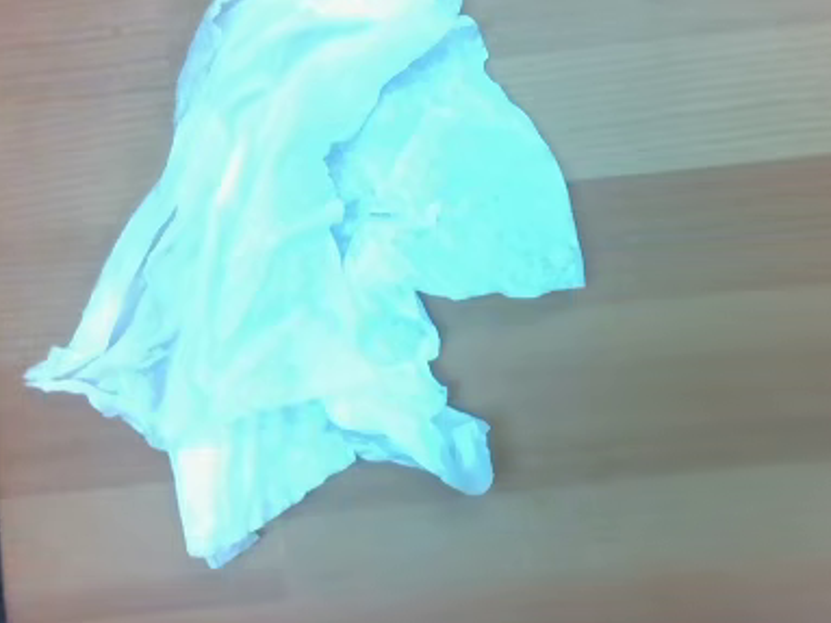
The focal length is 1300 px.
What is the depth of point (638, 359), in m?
0.500
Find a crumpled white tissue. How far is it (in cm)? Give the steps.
Position in the image: (328, 259)
Opposite edges: (196, 556), (463, 13)
Apparent size = √((463 − 196)² + (556 − 13)²) = 605 px
True size ≈ 22.9 cm
Distance from the camera = focal length × true size / apparent size = 1300 × 22.9 / 605 = 49.2 cm
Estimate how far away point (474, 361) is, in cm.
50.0
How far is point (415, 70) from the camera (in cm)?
50.1
